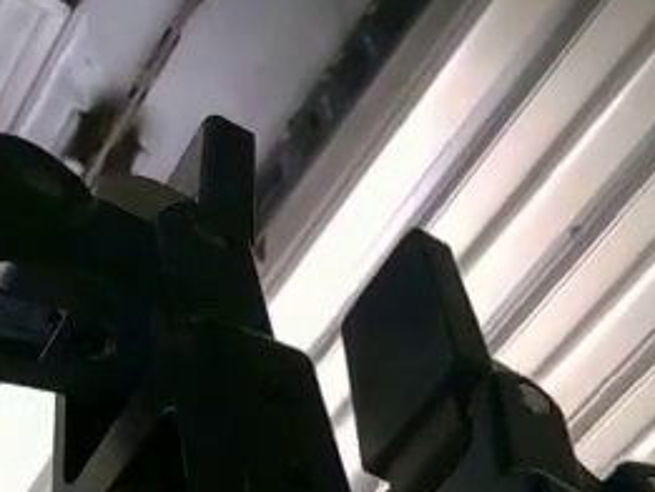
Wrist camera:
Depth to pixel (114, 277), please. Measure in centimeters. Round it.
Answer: About 10 cm
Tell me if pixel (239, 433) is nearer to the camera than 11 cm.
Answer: Yes
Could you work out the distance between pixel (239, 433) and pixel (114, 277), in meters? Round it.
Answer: About 0.03 m
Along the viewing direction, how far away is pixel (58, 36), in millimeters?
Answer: About 212 mm
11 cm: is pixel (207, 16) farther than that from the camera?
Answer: Yes
